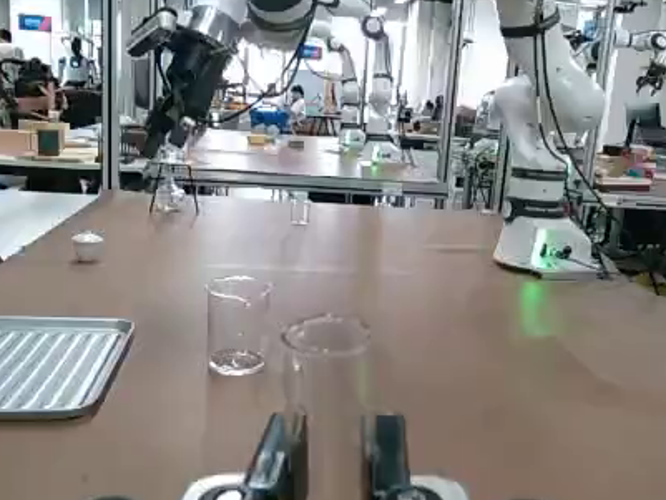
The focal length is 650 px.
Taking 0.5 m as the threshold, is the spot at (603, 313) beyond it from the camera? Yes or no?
Yes
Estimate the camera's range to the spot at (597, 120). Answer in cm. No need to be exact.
119 cm
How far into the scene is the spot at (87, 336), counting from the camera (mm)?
824 mm
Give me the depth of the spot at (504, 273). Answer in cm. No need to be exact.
126 cm
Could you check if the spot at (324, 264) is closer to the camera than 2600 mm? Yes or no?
Yes
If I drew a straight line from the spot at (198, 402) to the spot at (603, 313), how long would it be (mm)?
702 mm
